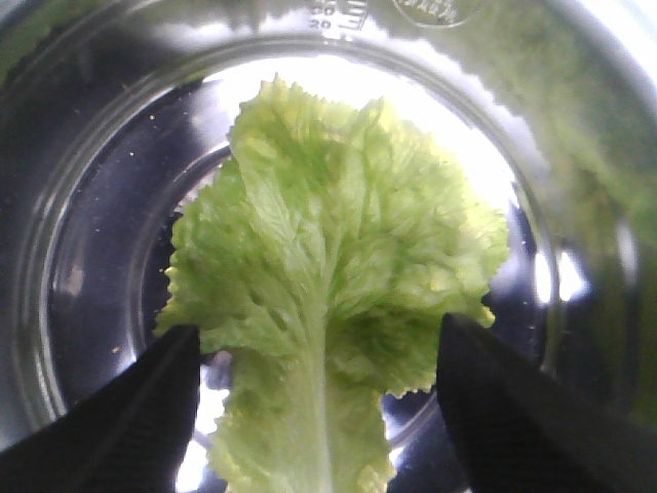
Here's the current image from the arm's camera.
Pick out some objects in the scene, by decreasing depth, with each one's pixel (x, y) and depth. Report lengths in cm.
1. green lettuce leaf: [329, 255], 17.7 cm
2. stainless steel bowl: [113, 113], 17.2 cm

